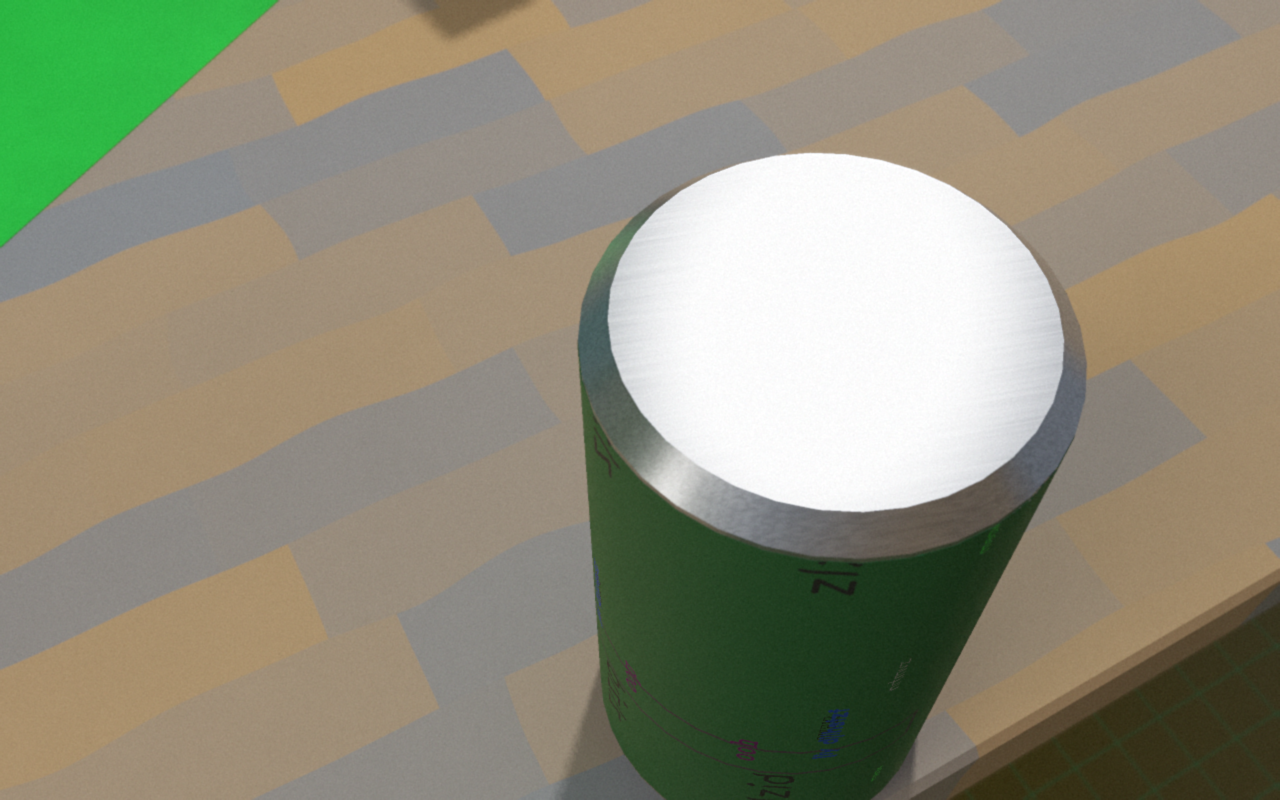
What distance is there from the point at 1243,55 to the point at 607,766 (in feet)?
0.93

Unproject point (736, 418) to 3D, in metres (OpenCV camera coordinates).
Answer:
(0.012, 0.002, 0.150)

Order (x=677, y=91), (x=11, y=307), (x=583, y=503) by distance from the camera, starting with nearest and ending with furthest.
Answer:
1. (x=583, y=503)
2. (x=11, y=307)
3. (x=677, y=91)

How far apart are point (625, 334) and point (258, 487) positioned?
0.517 feet

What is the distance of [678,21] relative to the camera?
0.38 meters

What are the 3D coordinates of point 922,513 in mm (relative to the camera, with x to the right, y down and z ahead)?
(33, 13, 144)

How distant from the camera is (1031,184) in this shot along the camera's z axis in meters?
0.34

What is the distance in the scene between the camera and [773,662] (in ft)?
0.56

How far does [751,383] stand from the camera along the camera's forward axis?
153 millimetres

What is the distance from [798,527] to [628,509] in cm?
2.6

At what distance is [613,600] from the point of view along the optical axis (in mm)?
193

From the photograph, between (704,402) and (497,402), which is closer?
(704,402)

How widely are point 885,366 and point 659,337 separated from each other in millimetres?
28

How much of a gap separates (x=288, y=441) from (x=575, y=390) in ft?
0.23

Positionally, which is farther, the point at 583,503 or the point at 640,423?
the point at 583,503

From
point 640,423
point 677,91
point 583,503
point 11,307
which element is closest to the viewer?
point 640,423

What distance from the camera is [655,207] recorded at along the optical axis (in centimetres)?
17.2

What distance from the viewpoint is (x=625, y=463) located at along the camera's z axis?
0.501 ft

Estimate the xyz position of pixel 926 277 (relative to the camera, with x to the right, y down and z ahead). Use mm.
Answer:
(38, -16, 163)

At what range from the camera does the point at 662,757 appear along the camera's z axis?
223 mm

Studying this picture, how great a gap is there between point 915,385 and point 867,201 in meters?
0.03

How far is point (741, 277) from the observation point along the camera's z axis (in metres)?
0.16
